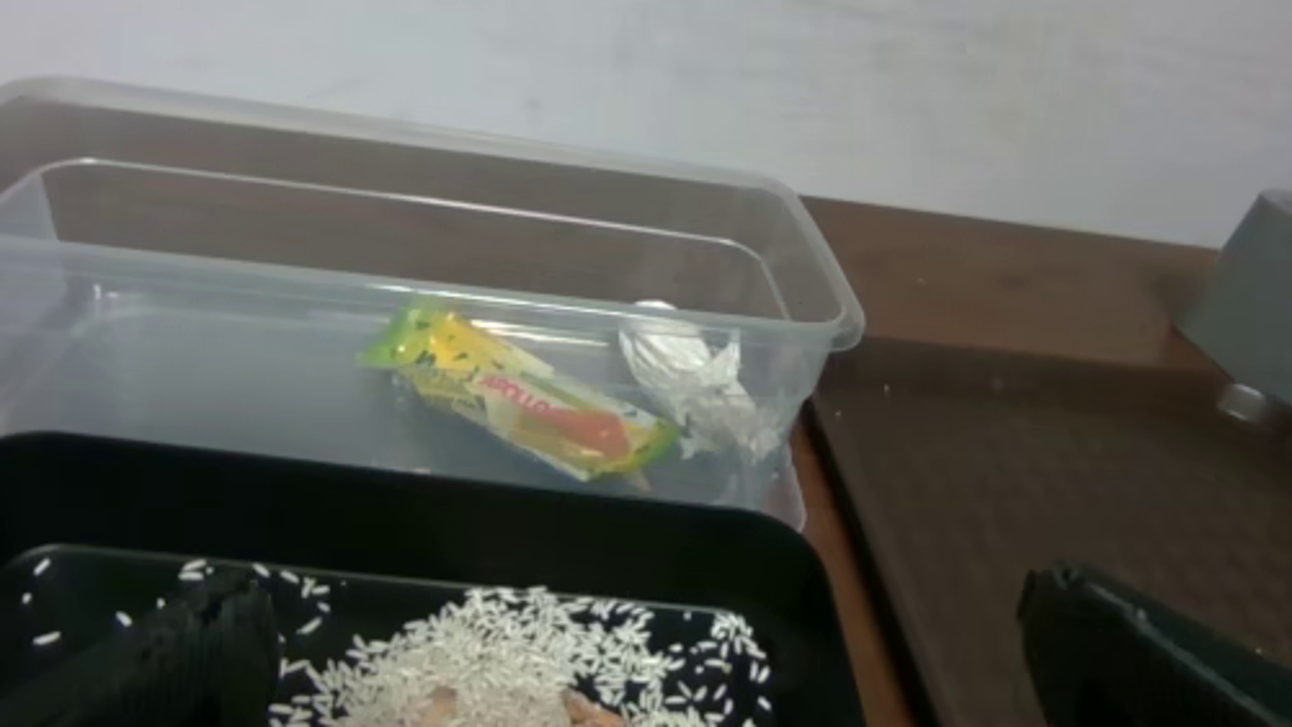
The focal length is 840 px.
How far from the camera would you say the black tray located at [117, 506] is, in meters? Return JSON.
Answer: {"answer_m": 0.263}
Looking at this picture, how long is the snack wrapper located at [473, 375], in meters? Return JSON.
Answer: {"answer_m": 0.102}
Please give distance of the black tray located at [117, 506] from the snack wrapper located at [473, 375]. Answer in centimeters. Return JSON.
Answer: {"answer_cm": 12.0}
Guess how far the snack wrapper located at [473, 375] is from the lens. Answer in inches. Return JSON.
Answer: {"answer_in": 10.6}
